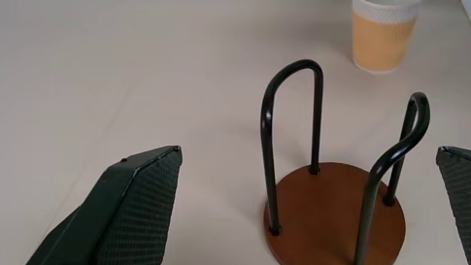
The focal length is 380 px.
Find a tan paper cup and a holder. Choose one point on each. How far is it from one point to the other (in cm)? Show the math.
Tan paper cup: pixel (382, 31), depth ~ 36.2 cm
Holder: pixel (318, 200), depth ~ 29.5 cm
Offset across the image ~ 16.4 cm
Depth offset = 36.2 - 29.5 = 6.7 cm
Total distance = sqrt(offset across the image**2 + depth offset**2) = sqrt(16.4**2 + 6.7**2) = 17.7 cm
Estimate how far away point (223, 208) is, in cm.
30.1
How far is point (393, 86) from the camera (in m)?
0.388
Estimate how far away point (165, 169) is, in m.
0.092
